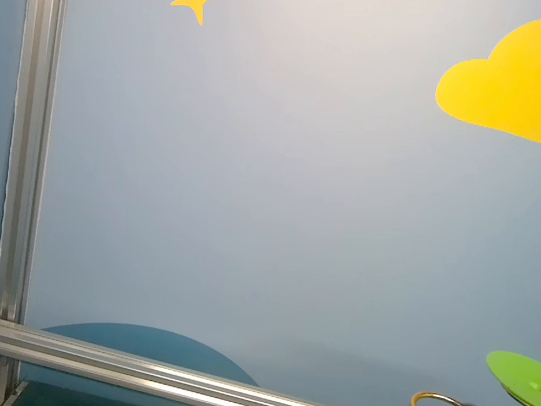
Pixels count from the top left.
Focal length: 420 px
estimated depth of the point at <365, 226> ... 22.3 in
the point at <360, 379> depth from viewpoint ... 24.6 in
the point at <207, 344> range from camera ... 23.7 in
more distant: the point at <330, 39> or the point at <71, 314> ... the point at <71, 314>
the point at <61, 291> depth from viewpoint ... 22.5 in
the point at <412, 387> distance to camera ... 24.8 in
